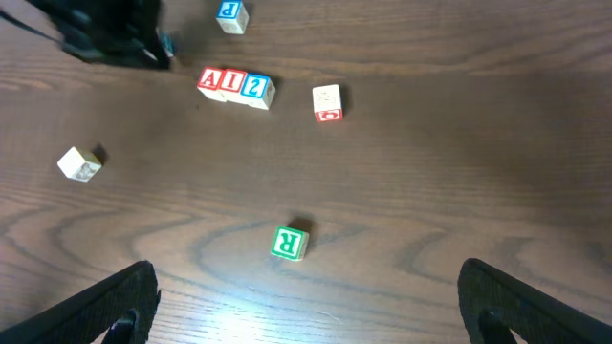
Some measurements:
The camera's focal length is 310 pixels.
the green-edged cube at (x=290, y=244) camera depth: 31.2cm
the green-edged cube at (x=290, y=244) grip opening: 3.2cm
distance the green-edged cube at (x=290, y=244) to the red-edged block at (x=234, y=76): 21.0cm
